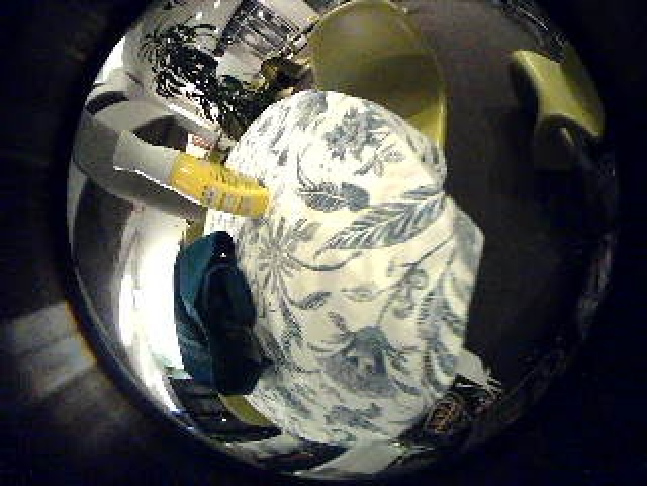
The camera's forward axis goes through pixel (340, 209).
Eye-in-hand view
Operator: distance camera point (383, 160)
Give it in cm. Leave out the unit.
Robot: 12.9
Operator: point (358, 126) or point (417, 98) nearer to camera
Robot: point (358, 126)
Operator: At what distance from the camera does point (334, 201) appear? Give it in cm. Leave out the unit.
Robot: 14.7
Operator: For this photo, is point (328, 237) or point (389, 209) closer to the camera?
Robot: point (389, 209)
